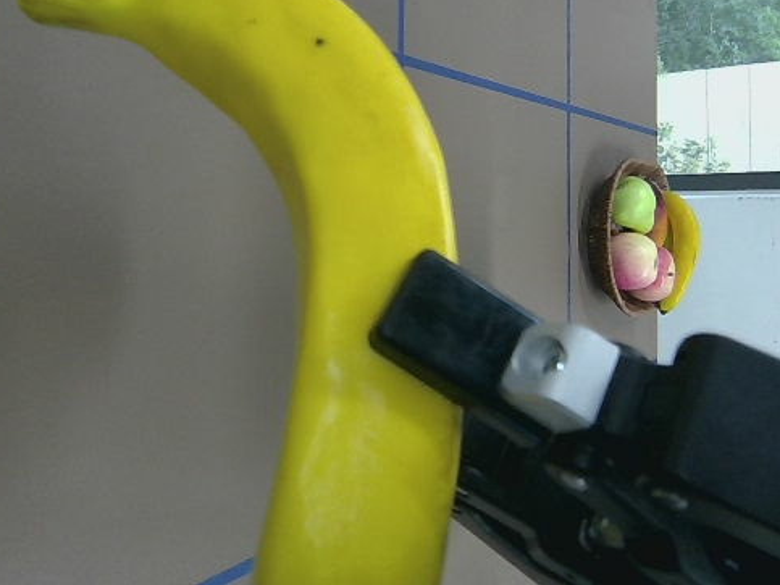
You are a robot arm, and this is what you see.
**If I poke the banana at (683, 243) on its left side, will it slide toward the centre of the photo?**
no

**Which way should the wrist camera pan, left or right, to bring the red apple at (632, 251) to the middle of the image?**
right

**Right or left: which direction should I push the red apple to widen its gap from the photo's centre line?**
right

